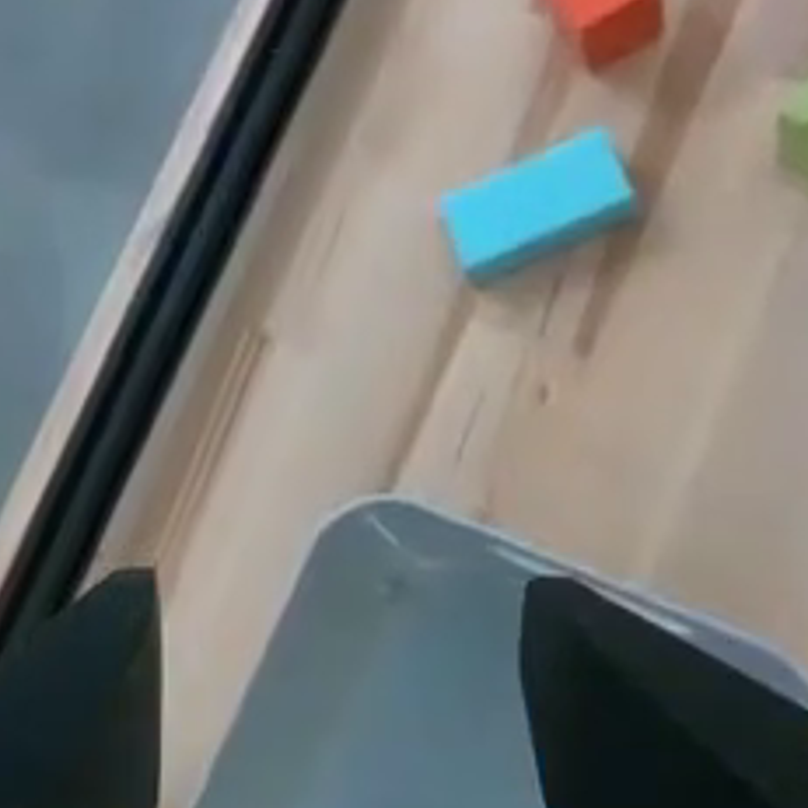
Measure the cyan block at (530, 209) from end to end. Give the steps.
Physical size ≈ 6.0 cm
Endpoints: (454, 242), (624, 169)
Size in the image = √((624 - 454)² + (242 - 169)²) = 185 px
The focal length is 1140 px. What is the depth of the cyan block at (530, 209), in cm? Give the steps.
Depth = focal length · physical size / size in the image = 1140 · 6.0 / 185 = 37.0 cm
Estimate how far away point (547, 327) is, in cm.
38.6
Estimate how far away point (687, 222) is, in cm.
37.8
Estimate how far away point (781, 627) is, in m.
0.340
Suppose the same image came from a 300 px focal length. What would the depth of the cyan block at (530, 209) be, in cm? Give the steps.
Depth = focal length · physical size / size in the image = 300 · 6.0 / 185 = 9.7 cm
